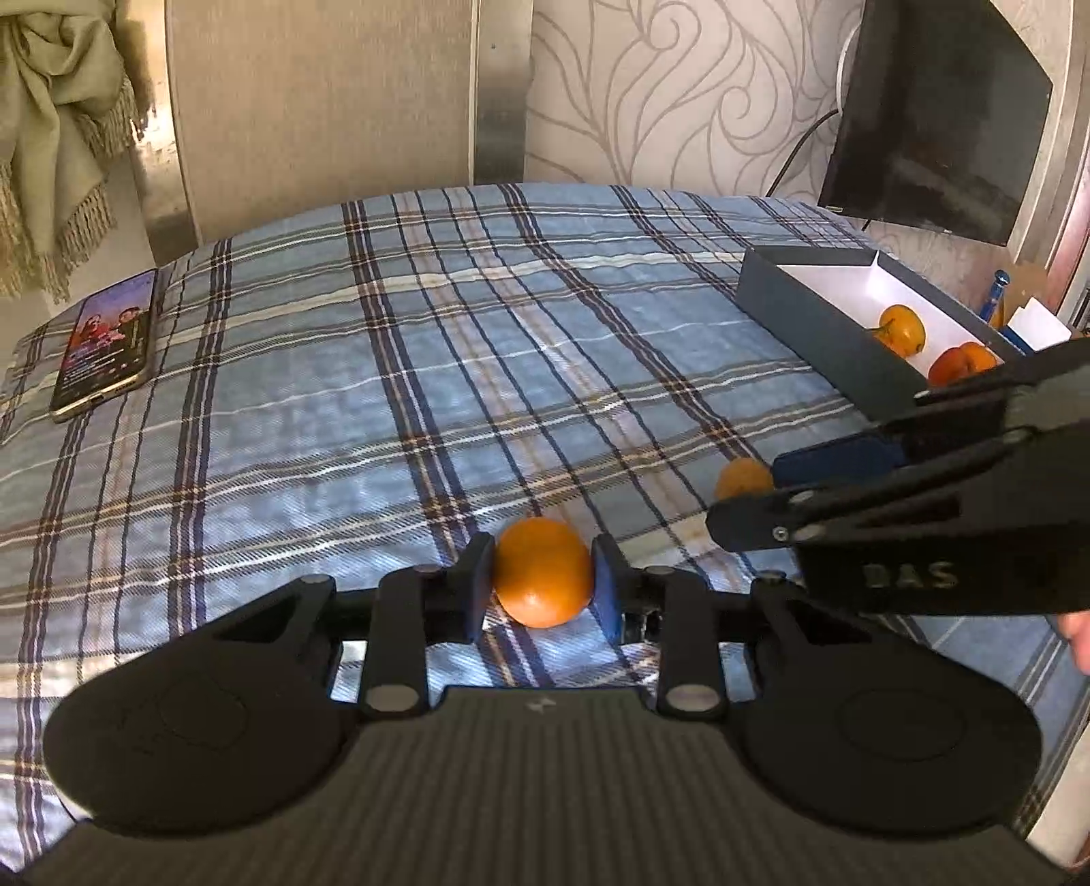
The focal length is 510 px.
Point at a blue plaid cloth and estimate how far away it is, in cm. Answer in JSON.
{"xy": [376, 382], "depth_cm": 23.1}
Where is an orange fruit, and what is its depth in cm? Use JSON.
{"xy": [543, 573], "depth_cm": 13.2}
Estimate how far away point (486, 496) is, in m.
0.188
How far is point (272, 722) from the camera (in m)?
0.050
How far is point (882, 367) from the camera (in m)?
0.218
